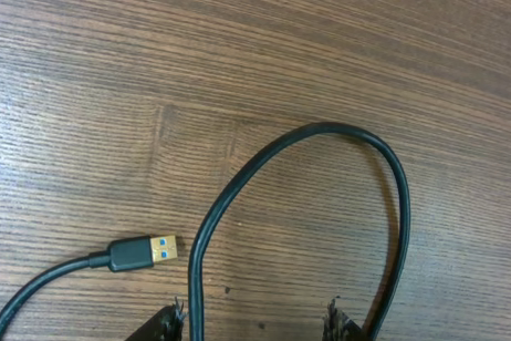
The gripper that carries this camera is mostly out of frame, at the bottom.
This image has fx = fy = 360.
Do we move right or left to line up with the dark USB plug near <145, 251>?
left

Distance the end effector must still advance to draw level with the dark USB plug near <145, 251>, in cm?
7.2

